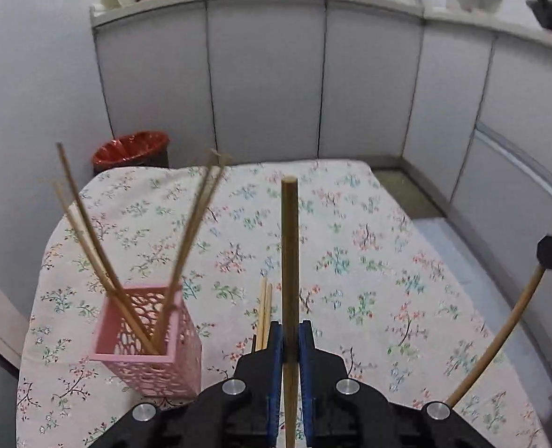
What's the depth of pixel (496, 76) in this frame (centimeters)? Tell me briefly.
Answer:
Roughly 57.2 centimeters.
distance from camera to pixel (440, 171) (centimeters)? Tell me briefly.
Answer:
Close to 94.8 centimeters.
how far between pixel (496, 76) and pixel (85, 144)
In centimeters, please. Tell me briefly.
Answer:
Around 123.2 centimeters.
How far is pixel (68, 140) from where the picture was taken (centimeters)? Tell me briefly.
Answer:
63.3 centimeters, roughly.
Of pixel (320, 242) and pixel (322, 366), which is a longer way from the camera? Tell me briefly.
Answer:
Probably pixel (320, 242).
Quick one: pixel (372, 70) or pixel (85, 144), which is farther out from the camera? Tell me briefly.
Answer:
Pixel (372, 70) lies farther out.
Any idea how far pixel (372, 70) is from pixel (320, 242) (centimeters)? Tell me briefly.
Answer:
It's about 87.0 centimeters.
